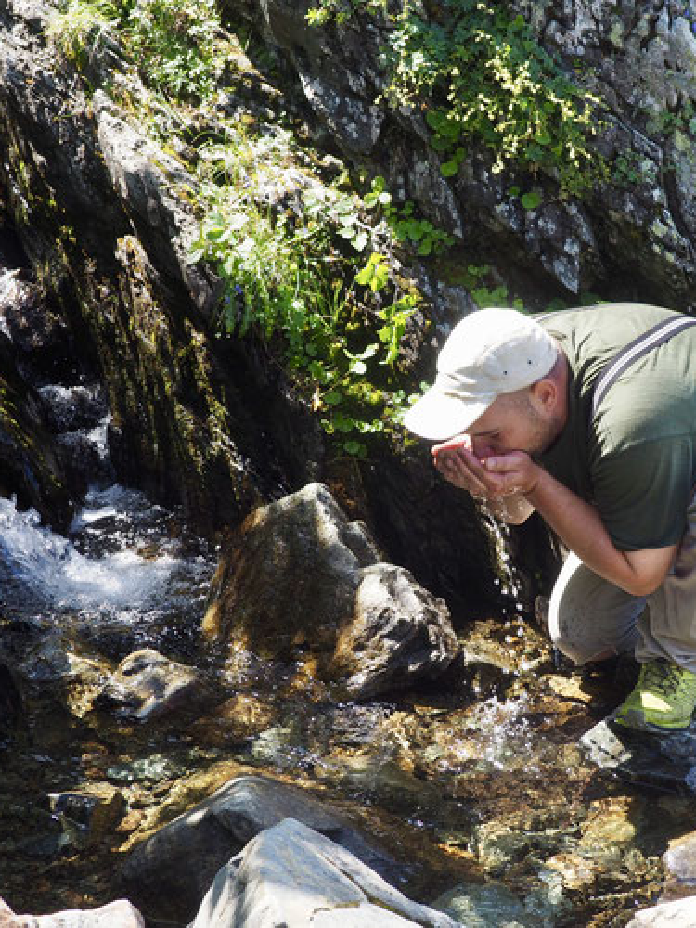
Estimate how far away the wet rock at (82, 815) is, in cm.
437.9
